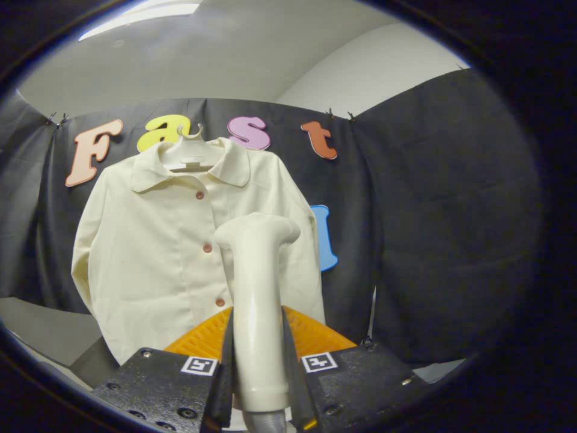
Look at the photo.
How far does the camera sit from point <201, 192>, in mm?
roughly 314 millimeters
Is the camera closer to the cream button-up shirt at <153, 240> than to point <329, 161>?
yes
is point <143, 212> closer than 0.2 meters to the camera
no
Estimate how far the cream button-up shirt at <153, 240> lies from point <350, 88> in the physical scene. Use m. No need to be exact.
roughly 1.91 meters
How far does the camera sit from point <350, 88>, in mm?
roughly 1332 millimeters
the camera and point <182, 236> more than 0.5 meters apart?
no
